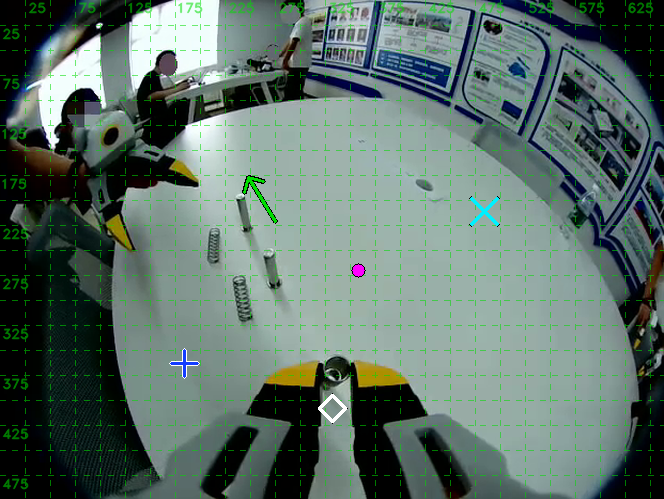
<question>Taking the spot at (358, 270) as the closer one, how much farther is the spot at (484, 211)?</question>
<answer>approximately 13.1 cm</answer>
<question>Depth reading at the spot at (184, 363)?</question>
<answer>approximately 17.9 cm</answer>
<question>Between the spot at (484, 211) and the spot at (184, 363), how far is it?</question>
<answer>approximately 58.1 cm</answer>
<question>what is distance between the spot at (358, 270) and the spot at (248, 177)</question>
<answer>approximately 27.1 cm</answer>
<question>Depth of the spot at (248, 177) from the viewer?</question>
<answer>approximately 38.8 cm</answer>
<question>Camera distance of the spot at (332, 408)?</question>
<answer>approximately 17.3 cm</answer>
